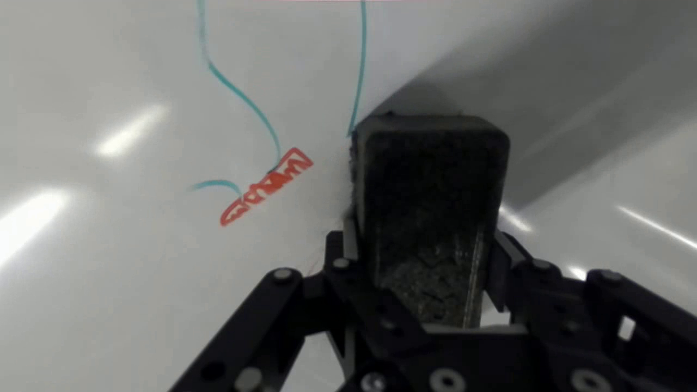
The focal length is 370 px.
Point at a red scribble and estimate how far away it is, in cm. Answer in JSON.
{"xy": [267, 185], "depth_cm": 15.0}
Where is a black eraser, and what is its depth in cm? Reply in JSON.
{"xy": [433, 196], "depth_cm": 12.8}
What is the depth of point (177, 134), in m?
0.136
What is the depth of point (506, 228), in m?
0.170
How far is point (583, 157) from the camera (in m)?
0.157
